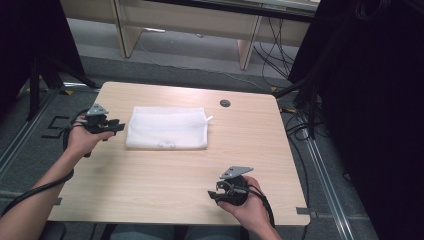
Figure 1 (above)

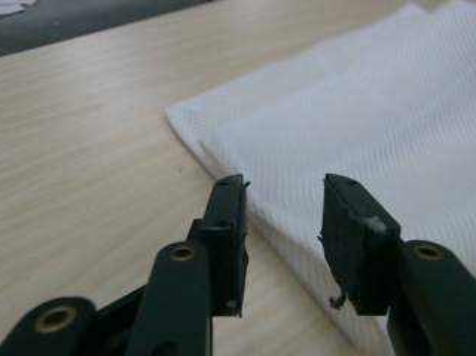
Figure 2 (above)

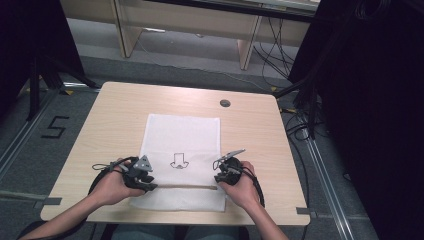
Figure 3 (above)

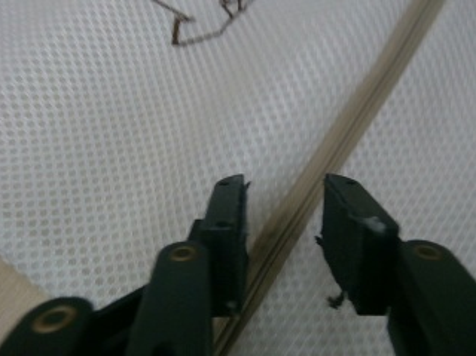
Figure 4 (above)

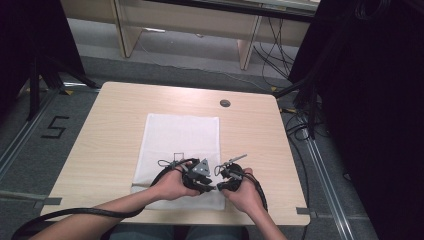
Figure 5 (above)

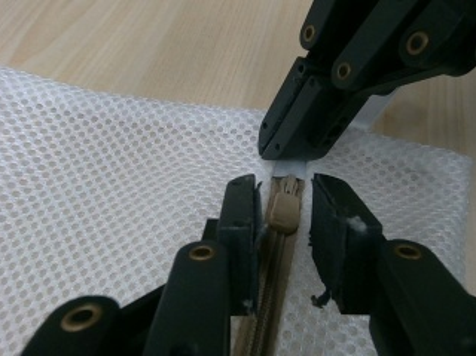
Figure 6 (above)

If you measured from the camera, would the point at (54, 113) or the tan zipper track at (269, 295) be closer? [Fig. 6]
tan zipper track at (269, 295)
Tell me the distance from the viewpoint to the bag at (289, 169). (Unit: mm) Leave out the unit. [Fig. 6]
125
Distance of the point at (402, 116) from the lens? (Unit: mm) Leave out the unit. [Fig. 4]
138
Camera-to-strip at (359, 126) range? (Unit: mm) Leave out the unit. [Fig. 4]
135
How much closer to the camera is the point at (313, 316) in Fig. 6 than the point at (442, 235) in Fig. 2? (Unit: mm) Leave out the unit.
73
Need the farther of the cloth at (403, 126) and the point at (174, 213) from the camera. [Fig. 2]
cloth at (403, 126)
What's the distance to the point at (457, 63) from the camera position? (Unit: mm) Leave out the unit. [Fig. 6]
72
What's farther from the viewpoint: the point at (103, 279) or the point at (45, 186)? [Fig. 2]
point at (45, 186)
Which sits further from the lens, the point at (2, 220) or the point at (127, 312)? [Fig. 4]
point at (2, 220)
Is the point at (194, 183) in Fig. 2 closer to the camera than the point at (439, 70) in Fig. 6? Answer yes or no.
No.
